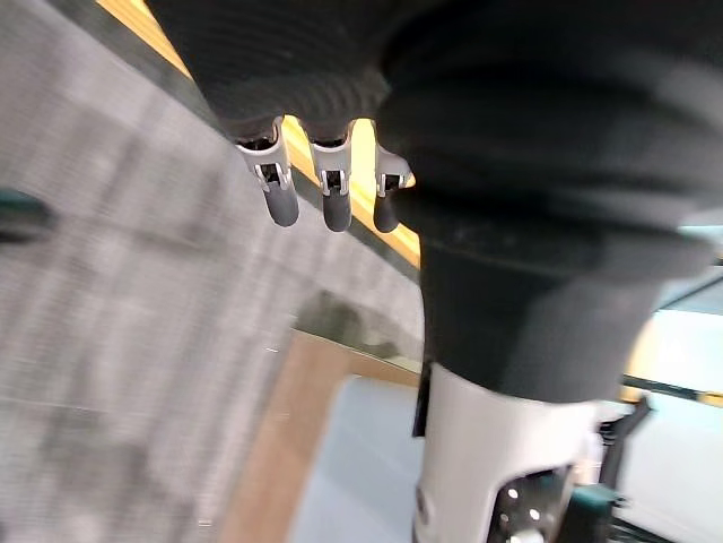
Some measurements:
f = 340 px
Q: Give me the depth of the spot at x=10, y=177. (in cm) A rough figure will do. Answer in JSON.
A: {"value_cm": 38}
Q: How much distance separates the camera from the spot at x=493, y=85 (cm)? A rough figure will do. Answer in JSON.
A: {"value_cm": 5}
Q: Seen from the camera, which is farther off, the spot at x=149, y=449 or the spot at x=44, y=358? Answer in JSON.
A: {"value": "spot at x=149, y=449"}
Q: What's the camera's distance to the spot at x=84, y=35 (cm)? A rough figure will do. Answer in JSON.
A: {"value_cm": 41}
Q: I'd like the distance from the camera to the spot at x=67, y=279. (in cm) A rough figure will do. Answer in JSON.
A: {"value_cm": 43}
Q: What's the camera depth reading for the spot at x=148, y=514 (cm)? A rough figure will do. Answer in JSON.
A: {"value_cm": 53}
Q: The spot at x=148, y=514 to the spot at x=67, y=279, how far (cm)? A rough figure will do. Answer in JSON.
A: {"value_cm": 38}
